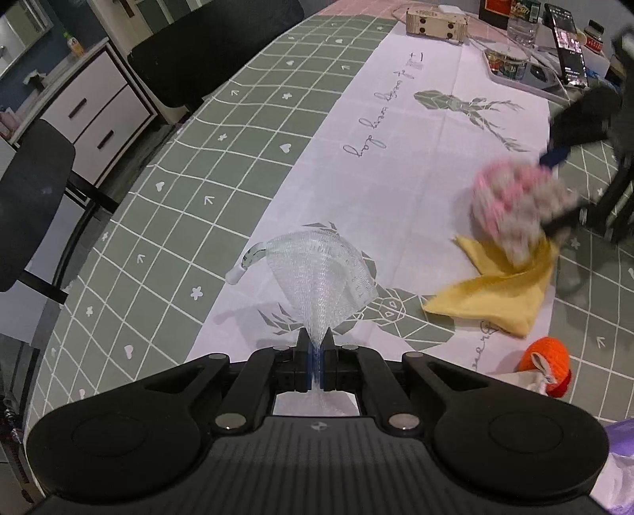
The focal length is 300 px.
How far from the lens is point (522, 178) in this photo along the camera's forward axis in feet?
0.612

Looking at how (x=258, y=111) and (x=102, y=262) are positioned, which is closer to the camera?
(x=102, y=262)

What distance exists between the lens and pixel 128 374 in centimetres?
24.5

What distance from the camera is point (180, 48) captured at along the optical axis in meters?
0.376

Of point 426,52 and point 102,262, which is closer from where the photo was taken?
point 102,262

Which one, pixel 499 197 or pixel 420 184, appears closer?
pixel 499 197

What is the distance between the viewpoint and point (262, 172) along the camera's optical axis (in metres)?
0.313

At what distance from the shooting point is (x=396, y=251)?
252 millimetres

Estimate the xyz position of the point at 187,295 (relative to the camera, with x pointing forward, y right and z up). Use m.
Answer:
(0.269, -0.128, -0.031)

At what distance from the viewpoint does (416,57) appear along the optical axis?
368 mm

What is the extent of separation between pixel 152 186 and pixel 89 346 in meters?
0.221

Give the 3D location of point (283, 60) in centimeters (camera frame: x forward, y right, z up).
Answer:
(41.2, -5.9, 34.2)

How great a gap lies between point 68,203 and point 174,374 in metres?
1.781

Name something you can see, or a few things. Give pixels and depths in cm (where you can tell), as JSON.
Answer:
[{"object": "yellow cloth", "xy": [499, 293], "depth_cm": 21.0}, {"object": "tablecloth", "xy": [416, 131], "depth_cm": 30.3}, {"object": "mesh bag", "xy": [321, 273]}]

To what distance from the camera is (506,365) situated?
0.642 feet

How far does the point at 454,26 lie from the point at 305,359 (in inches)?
22.48

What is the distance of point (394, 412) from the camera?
6.1 cm

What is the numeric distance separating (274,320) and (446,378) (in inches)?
7.21
